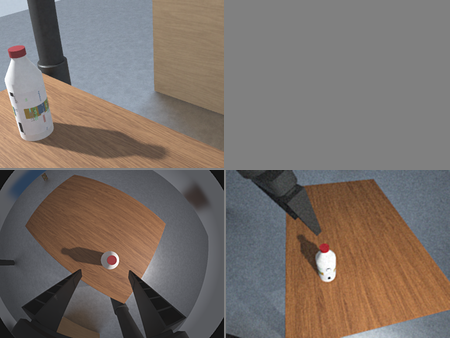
Of the bottle at (110, 260) and point (94, 198), which lies nearer to the camera?

The bottle at (110, 260).

What's the camera depth reading for point (176, 250)?

1529 mm.

Can you tell me which is farther away, point (93, 177) or point (86, 226)?

Point (93, 177).

I'm trying to tell which is farther from the camera, point (120, 332) or point (55, 294).

Point (120, 332).

Estimate depth: point (131, 247).

448 mm.

Roughly how far is point (131, 247) from point (120, 332) in the actual scene?

1966 mm.

